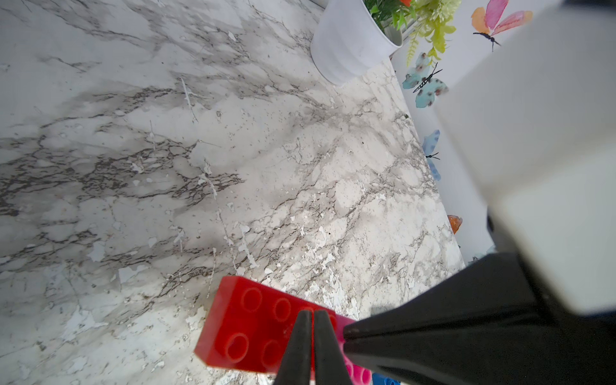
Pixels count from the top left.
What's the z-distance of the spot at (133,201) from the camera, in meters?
0.17 m.
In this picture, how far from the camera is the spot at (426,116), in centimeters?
65 cm.
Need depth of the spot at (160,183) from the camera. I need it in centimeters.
19 cm.
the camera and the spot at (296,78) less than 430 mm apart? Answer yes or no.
Yes.
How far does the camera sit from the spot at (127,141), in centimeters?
18 cm.
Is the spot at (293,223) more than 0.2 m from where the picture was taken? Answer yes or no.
Yes.
